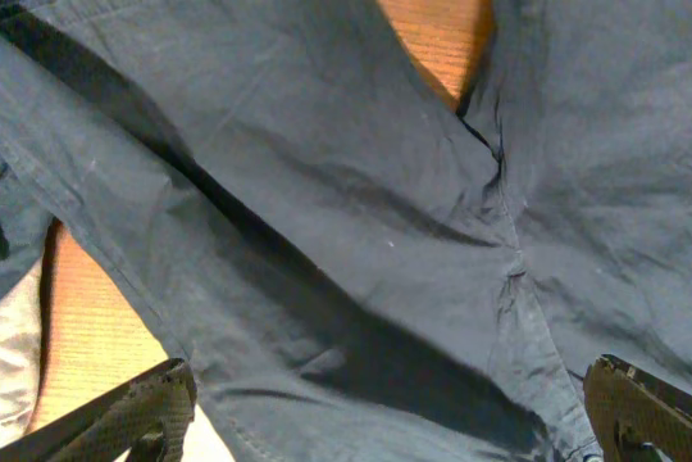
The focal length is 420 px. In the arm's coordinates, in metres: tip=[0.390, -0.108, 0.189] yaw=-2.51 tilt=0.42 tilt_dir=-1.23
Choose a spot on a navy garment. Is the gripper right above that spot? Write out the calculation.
Navy garment: pixel (390, 257)
Where the gripper would land: (353, 265)
Gap right in the image: about 0.025 m
Gap up in the image: about 0.005 m
Image right, in the arm's axes = (cos(yaw), sin(yaw)) = (cos(-2.51), sin(-2.51)) = (-0.807, -0.590)
Image up, in the arm's axes = (-sin(yaw), cos(yaw)) = (0.590, -0.807)
Move = gap right * image right + gap up * image up = 0.025 * (-0.807, -0.590) + 0.005 * (0.590, -0.807) = (-0.017, -0.019) m
Target = tip + move = (0.390, -0.108) + (-0.017, -0.019) = (0.373, -0.127) m
Length of the move = sqrt((-0.017)^2 + (-0.019)^2) = 0.025 m
Lined up (within 0.02 m)? 0.025 >= 0.02, so no
